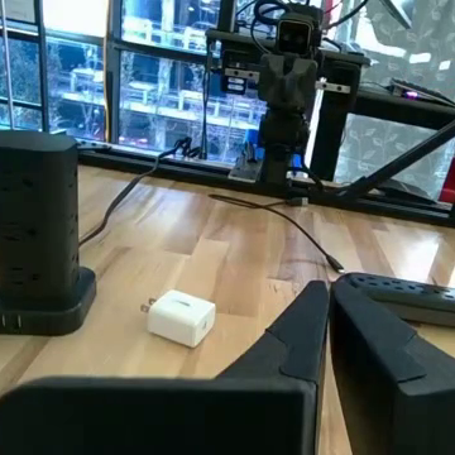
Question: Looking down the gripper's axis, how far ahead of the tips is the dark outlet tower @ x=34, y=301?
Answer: 0.205 m

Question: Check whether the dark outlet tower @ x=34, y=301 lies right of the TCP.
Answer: no

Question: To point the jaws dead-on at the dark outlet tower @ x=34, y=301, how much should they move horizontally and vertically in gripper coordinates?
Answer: left: 0.226 m; down: 0.117 m

